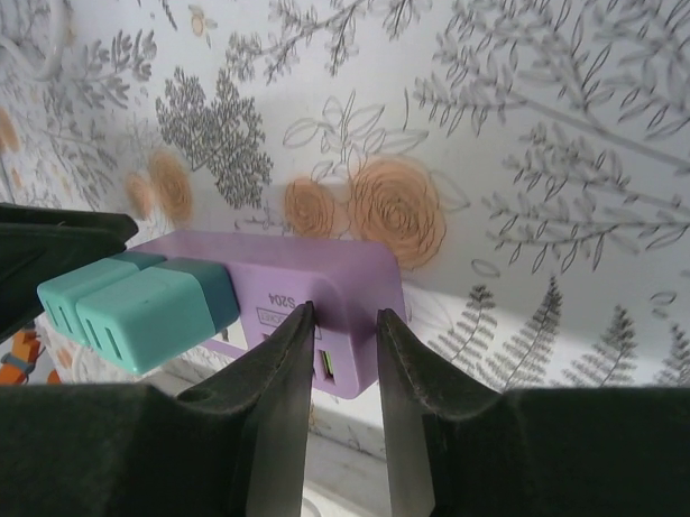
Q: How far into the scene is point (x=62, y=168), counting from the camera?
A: The depth is 34.1 centimetres.
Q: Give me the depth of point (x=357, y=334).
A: Depth: 14.5 centimetres.
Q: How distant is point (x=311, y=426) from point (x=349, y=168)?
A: Straight line: 14.7 centimetres.
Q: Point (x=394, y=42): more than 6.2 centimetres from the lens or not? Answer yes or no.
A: Yes
